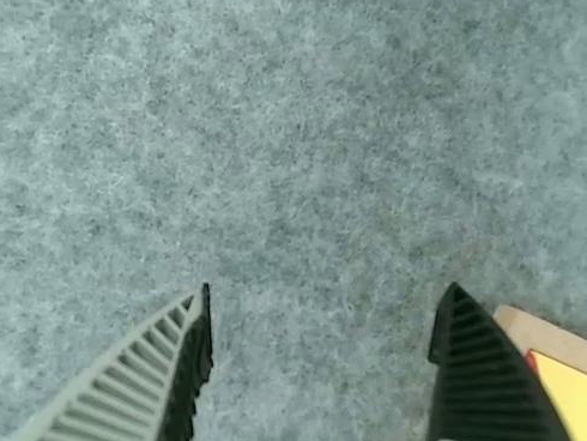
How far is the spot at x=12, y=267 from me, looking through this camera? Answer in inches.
5.8 in
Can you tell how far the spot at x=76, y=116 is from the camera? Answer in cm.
14.7 cm
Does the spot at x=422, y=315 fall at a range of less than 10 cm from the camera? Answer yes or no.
no
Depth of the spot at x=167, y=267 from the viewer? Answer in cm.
15.3 cm
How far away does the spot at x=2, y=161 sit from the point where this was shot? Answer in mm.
145 mm
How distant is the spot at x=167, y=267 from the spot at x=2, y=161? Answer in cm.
5.3 cm
